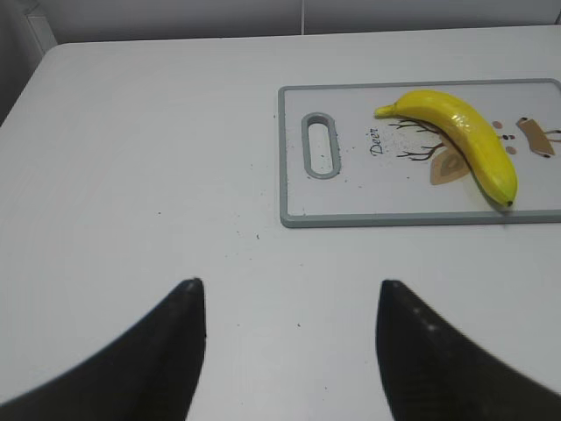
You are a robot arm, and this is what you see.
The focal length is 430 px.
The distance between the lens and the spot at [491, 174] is 42 cm.
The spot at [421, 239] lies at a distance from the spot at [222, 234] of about 19 cm.
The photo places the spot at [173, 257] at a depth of 40 cm.
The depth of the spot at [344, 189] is 44 cm.
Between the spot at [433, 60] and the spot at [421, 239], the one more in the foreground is the spot at [421, 239].
